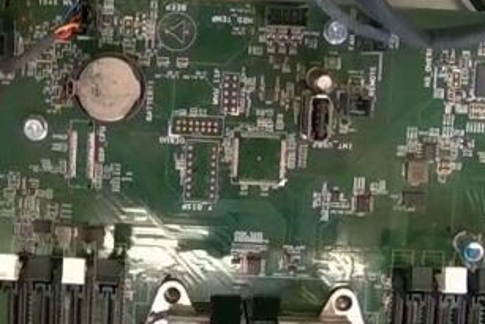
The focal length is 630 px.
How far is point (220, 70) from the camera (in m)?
0.201
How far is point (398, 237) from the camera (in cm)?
20.4
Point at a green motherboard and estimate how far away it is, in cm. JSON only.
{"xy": [263, 154], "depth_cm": 20.3}
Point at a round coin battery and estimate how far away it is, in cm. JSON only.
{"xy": [106, 87], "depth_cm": 19.5}
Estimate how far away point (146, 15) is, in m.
0.200
